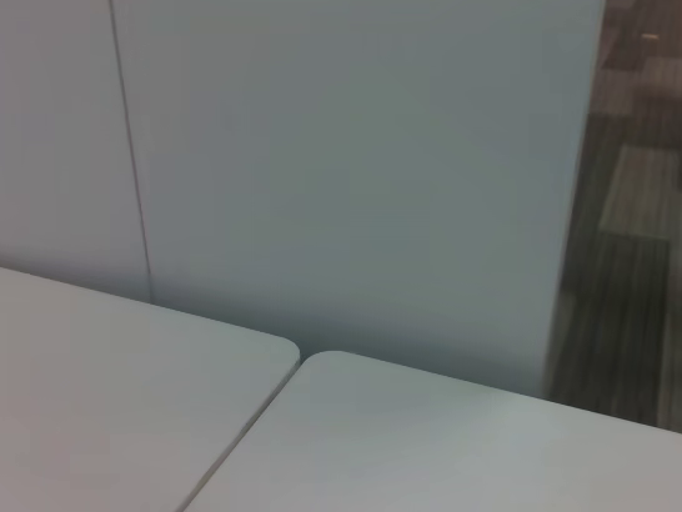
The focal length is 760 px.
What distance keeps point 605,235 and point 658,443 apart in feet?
5.474

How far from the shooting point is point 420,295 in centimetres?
65.6

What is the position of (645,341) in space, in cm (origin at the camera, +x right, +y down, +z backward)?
(67.4, 19.0, -170.1)

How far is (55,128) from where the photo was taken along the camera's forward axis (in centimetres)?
72.5

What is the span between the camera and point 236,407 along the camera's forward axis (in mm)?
613

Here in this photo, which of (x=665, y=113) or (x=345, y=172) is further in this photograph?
(x=665, y=113)

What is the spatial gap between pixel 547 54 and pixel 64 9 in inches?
16.15

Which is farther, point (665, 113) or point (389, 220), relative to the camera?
point (665, 113)

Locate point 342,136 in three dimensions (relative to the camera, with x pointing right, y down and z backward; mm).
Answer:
(2, -97, -615)

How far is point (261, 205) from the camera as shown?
0.676 metres

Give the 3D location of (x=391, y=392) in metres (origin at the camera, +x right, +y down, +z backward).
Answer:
(0.042, 0.113, -0.625)

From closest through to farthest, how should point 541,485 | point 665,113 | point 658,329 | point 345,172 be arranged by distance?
point 541,485
point 345,172
point 658,329
point 665,113

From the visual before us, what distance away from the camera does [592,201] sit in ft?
7.670

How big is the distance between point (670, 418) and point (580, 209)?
36.90 inches

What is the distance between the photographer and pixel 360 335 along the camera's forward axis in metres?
0.700

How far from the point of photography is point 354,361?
66.5 cm

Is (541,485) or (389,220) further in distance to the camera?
(389,220)

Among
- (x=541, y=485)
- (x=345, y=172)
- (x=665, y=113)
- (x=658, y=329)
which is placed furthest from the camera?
(x=665, y=113)

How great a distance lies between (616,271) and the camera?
197.3cm

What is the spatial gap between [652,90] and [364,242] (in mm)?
3041

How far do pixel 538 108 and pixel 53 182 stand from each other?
0.477 meters

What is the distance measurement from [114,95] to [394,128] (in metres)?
0.263

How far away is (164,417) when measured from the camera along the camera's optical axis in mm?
602
